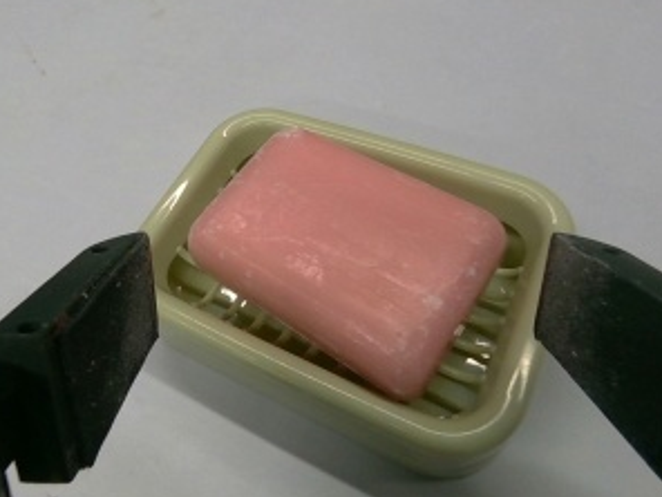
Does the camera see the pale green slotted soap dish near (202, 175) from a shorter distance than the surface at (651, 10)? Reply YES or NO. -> YES
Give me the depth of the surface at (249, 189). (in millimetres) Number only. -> 138
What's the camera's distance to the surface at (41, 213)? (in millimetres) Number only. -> 201
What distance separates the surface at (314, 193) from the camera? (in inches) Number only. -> 5.3
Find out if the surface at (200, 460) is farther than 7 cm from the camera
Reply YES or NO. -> YES
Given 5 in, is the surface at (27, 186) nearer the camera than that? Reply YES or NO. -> NO
